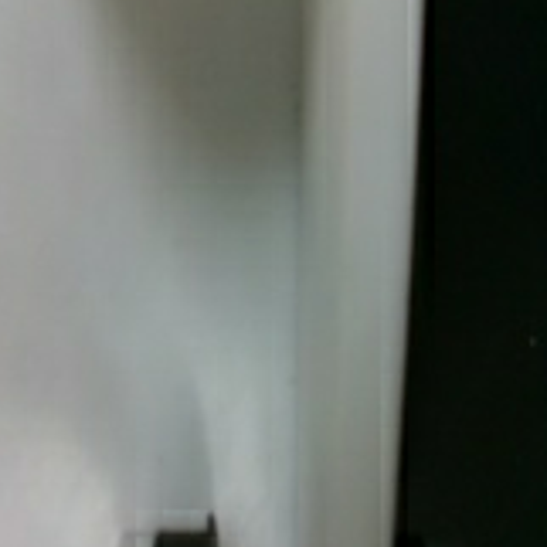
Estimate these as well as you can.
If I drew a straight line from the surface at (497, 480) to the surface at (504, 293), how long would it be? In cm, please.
2.0
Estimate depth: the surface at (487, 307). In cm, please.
9.1
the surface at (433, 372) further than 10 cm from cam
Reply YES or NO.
NO.
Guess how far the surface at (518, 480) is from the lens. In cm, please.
9.8
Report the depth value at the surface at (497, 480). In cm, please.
9.8
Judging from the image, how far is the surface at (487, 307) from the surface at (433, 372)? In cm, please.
2.1
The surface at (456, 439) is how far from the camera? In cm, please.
8.7
